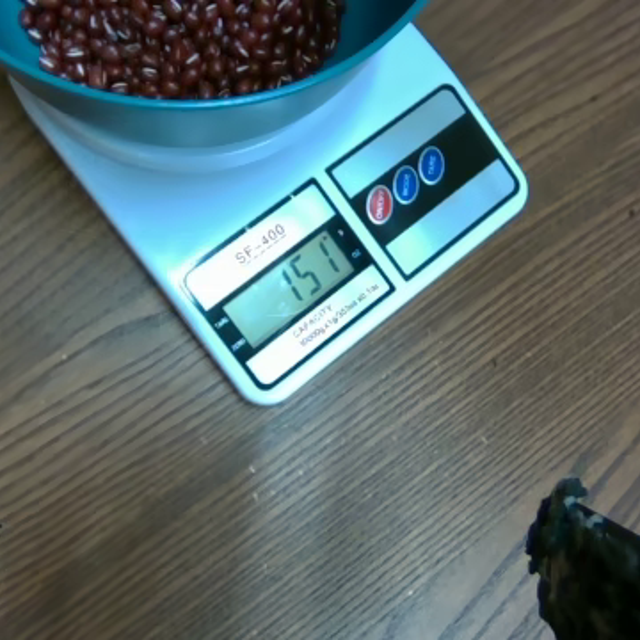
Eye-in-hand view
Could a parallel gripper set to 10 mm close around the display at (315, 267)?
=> No.
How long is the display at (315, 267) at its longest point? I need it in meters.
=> 0.052 m end to end.
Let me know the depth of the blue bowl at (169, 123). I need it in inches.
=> 6.2 in from the camera.
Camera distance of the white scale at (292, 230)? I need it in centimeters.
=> Its depth is about 22.7 cm.
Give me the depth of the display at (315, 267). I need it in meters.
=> I'd say 0.228 m.
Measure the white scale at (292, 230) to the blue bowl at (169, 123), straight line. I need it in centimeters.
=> Estimated: 8.0 cm.
